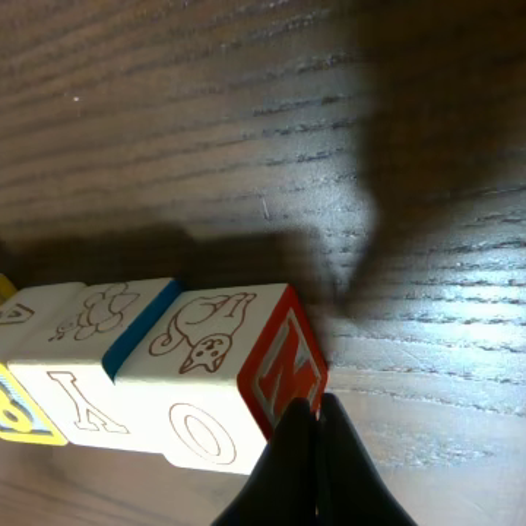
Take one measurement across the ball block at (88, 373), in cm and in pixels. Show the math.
Actual size ≈ 3.8 cm
Endpoints: (80, 443), (99, 284)
Apparent size = √((99 - 80)² + (443 - 284)²) = 160 px
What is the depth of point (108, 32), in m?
0.084
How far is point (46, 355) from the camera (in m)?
0.100
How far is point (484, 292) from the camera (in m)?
0.091
